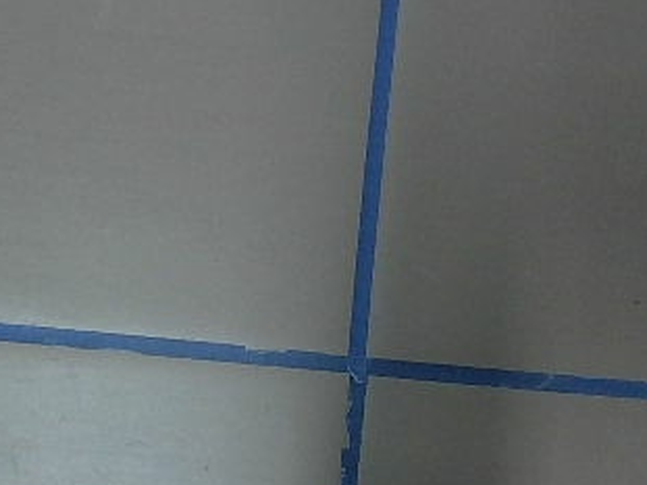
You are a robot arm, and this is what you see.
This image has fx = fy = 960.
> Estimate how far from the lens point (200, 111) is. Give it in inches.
Maybe 21.3 inches.
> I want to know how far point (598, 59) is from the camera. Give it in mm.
Roughly 559 millimeters.
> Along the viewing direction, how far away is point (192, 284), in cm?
It's about 53.2 centimeters away.
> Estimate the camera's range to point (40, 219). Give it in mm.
Looks like 529 millimeters.
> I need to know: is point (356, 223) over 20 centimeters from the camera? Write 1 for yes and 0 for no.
1
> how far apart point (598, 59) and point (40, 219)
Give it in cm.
That's roughly 32.2 centimeters.
